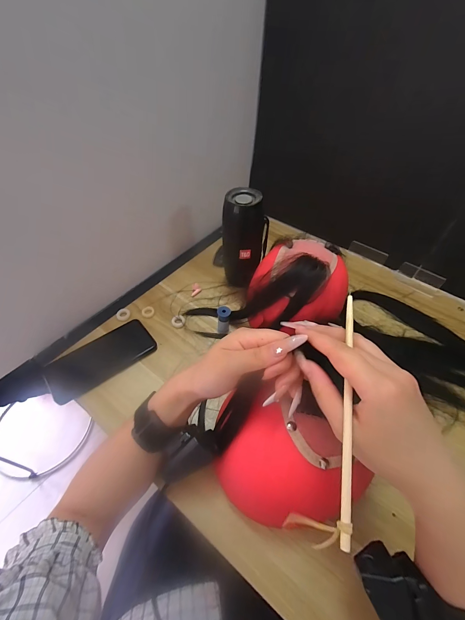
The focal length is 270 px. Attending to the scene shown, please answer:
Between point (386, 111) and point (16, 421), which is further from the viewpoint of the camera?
point (16, 421)

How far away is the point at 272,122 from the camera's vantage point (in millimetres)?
573

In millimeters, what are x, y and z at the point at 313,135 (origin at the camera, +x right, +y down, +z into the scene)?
(169, -369, 579)

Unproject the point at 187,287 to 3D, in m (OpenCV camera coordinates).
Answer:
(-0.091, -0.045, 0.542)

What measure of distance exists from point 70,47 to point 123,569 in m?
0.815

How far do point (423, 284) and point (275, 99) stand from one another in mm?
487

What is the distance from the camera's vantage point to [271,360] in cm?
23.1

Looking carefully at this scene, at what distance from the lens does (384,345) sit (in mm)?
444

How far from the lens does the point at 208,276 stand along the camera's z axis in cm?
56.8

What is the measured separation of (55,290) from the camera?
391 millimetres

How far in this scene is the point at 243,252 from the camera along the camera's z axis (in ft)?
1.553

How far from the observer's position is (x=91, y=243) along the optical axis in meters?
0.410

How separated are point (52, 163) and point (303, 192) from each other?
0.500m

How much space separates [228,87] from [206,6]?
10.7cm

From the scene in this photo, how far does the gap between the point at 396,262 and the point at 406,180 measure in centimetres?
16.1

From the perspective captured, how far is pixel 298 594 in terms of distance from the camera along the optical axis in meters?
0.271

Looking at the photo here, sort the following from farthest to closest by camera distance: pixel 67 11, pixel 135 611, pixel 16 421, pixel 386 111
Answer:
1. pixel 16 421
2. pixel 386 111
3. pixel 135 611
4. pixel 67 11

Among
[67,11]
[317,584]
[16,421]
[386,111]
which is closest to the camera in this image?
[317,584]

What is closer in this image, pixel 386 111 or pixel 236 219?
pixel 236 219

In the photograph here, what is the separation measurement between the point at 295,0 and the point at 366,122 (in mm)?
236

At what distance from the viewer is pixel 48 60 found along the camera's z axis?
0.964ft

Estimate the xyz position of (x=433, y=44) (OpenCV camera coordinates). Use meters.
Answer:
(0.329, -0.436, 0.458)
